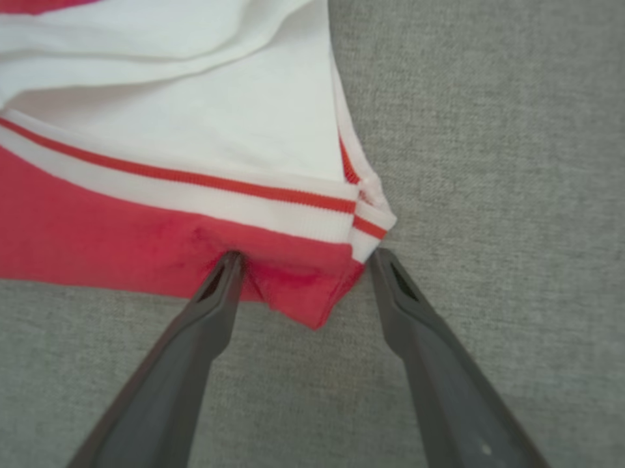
The Euclidean distance from the surface at [290, 229] to the white sleeve seen at [191, 110] measures 0.050 m.
From where the picture was taken, the white sleeve seen at [191, 110] is about 0.100 m away.
The vector from the surface at [185, 61] to the surface at [312, 296] has a length of 0.085 m.
In this image, the depth of the surface at [511, 101] is roughly 0.105 m.
Straight-line distance, the surface at [511, 101] to the surface at [189, 116]: 0.103 m.
The range from the camera to the surface at [290, 229] is 0.092 m.
From the lens, the surface at [314, 445] is about 0.099 m away.
The camera depth at the surface at [152, 156] is 0.099 m.
